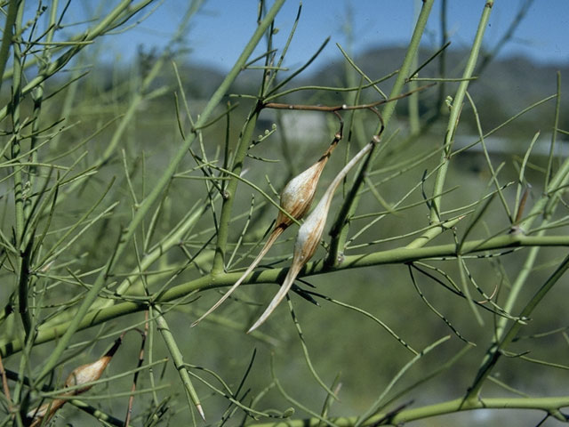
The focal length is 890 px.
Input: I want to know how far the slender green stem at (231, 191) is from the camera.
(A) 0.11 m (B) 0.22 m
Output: (B)
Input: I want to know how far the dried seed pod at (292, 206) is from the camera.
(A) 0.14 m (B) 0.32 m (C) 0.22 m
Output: (C)
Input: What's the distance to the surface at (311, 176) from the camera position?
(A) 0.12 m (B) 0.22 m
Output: (B)
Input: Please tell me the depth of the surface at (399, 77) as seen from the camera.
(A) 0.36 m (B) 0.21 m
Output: (B)
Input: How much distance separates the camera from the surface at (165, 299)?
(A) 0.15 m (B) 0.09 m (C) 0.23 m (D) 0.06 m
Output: (C)
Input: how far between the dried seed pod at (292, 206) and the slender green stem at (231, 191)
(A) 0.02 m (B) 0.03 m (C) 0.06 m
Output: (A)
